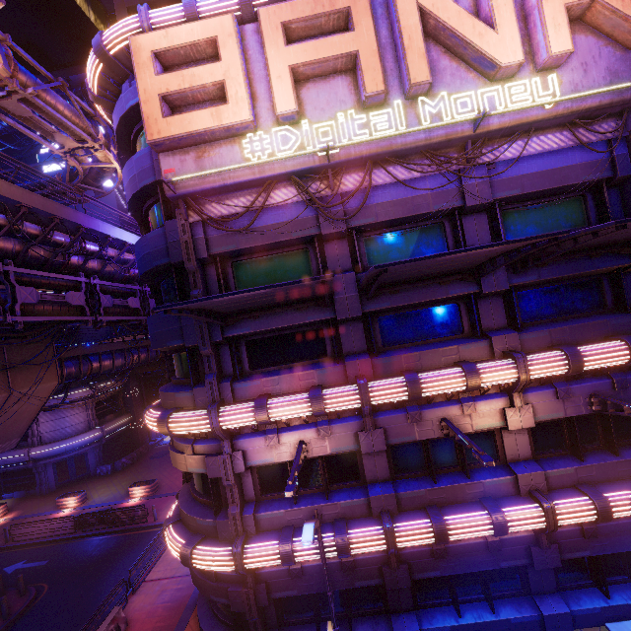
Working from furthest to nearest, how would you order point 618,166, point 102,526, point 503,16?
point 102,526
point 618,166
point 503,16

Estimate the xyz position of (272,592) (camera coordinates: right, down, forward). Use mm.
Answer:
(-1517, 9779, 11156)

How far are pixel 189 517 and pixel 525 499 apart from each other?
39.0 ft

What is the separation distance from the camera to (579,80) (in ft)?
31.6

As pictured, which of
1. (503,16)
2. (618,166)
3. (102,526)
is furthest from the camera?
(102,526)

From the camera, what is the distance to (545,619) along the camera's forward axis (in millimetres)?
10516

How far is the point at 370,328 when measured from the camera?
1122 cm

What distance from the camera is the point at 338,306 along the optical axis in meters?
10.9

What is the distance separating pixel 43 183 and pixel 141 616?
25953mm

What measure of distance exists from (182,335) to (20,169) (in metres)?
21.7

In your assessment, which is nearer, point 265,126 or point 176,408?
point 265,126

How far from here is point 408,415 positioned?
35.5ft

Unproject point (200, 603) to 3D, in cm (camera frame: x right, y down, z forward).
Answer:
(-491, 1233, 1348)

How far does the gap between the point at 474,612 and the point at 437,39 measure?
19.0 metres

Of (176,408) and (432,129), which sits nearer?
(432,129)

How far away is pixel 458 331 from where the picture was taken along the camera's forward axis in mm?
11539

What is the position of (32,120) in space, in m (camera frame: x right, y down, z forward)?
(-14.34, -9.85, 15.96)

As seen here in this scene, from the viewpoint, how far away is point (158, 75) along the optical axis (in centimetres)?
970

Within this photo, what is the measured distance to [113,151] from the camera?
1958 cm

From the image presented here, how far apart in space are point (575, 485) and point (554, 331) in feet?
17.0

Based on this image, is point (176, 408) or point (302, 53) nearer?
point (302, 53)

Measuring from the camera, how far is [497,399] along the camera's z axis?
10750mm

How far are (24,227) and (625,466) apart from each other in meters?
24.9
